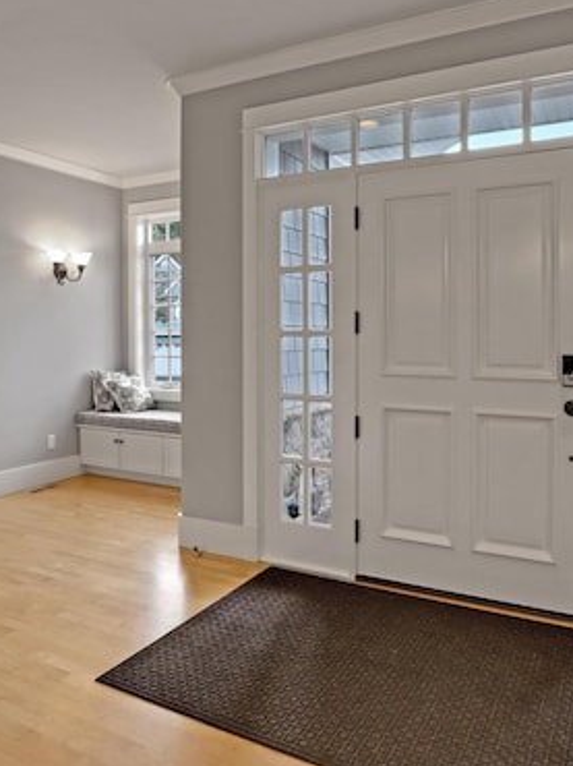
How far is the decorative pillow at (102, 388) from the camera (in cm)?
564.5
